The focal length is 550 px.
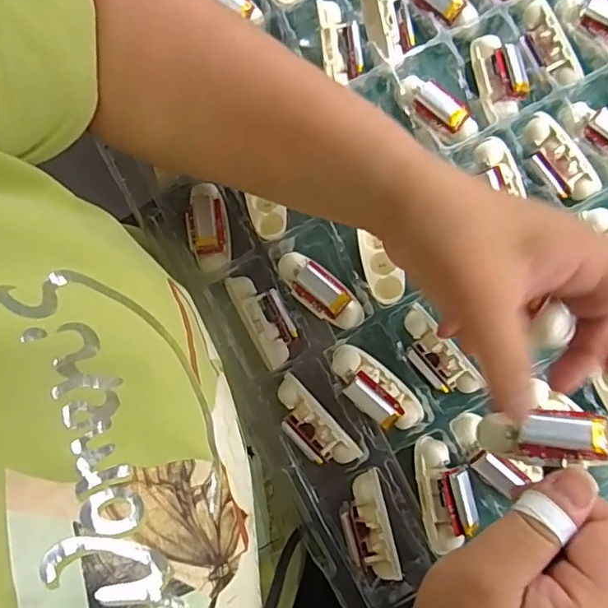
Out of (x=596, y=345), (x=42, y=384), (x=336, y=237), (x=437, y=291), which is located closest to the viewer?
(x=42, y=384)

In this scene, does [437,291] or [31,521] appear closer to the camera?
[31,521]

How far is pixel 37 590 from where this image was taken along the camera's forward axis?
184 millimetres

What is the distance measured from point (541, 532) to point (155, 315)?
0.583ft

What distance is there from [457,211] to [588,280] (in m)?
0.064

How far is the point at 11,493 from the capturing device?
0.183 m

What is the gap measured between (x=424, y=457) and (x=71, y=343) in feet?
0.710

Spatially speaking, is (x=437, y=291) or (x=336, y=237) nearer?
(x=437, y=291)

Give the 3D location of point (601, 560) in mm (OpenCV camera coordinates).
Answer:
(114, 98, 211)

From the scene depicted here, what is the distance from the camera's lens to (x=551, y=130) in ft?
1.162

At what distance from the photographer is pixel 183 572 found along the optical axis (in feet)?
0.706

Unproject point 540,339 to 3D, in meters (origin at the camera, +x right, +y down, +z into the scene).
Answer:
(0.109, 0.016, 0.255)

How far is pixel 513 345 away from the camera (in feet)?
0.724

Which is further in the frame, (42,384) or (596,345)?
(596,345)

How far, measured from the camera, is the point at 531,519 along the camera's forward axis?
0.722ft

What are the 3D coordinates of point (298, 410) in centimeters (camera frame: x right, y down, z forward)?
(-0.4, 6.4, 32.9)

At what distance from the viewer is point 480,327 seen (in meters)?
0.223

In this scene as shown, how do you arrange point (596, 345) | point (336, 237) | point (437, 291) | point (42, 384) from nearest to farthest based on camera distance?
1. point (42, 384)
2. point (437, 291)
3. point (596, 345)
4. point (336, 237)

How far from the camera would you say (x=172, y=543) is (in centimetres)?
21.7

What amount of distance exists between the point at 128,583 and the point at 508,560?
144mm

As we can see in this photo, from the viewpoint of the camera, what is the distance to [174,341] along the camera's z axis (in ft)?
0.770

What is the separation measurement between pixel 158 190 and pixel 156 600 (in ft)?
0.800

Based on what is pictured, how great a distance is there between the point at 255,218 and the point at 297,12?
16.2 cm
